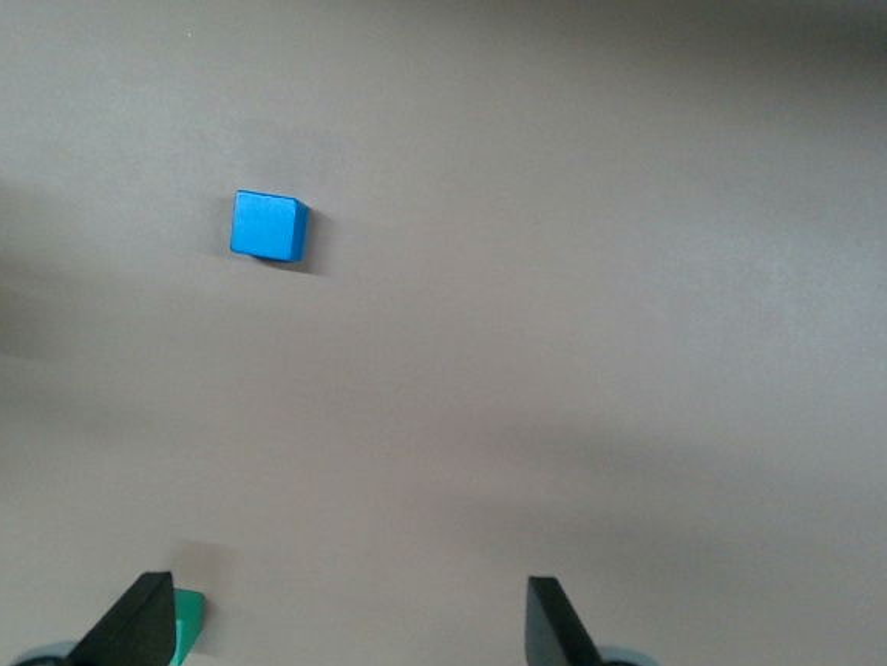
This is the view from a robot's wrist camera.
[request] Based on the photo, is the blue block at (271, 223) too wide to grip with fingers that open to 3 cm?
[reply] Yep
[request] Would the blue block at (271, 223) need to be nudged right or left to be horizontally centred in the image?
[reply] right
